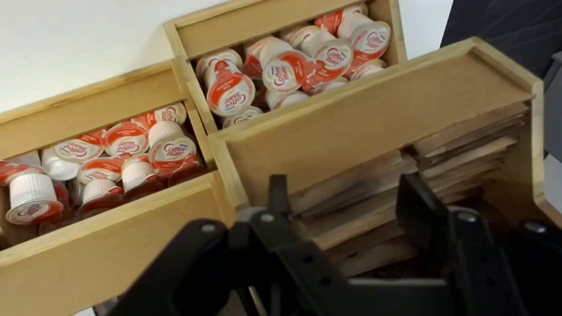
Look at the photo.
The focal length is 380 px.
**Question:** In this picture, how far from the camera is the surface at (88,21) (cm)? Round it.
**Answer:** Depth: 26 cm.

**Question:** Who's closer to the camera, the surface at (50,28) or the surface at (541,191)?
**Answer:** The closer one is the surface at (541,191).

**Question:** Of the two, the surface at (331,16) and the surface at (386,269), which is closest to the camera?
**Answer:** The surface at (386,269) is nearer the lens.

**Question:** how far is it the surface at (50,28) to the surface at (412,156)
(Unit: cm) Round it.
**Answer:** Approximately 25 cm.

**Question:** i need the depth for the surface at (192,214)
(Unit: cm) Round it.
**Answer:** 20 cm or so.

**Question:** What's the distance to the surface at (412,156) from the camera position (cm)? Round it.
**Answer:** Maybe 19 cm.

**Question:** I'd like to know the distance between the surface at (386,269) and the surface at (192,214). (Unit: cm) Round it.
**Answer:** Around 12 cm, point to point.

